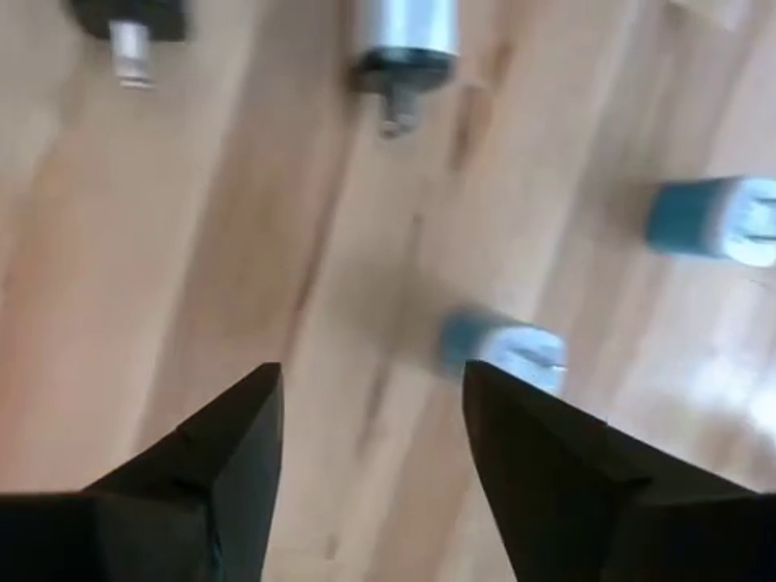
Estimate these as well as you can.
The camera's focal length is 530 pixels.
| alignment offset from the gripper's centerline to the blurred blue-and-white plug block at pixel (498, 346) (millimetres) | 42 right, 21 down |
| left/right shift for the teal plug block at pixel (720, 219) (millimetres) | 123 right |
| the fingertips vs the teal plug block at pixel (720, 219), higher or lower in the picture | lower |
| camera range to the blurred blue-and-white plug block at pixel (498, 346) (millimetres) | 171 |
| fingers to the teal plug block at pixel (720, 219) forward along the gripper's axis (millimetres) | 84 |
